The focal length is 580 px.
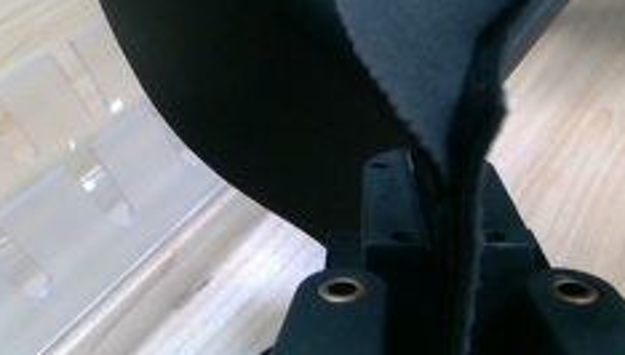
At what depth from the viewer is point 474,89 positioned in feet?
0.224

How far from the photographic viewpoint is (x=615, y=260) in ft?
0.874

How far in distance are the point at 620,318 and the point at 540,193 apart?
0.831ft

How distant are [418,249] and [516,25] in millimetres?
33

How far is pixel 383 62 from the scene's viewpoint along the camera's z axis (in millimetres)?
70

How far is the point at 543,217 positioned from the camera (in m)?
0.292

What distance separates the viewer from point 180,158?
1.148 ft

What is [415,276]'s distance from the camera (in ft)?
0.267

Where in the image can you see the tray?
(1, 206)

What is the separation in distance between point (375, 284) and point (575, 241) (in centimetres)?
23.7

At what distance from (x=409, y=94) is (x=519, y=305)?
33mm

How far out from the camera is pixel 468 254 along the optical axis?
0.070 meters

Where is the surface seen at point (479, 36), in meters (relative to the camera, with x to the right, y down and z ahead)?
(0.020, -0.017, 0.069)

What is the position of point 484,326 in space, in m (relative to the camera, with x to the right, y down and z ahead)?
(0.024, 0.021, 0.081)

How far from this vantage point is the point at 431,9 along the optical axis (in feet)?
0.219
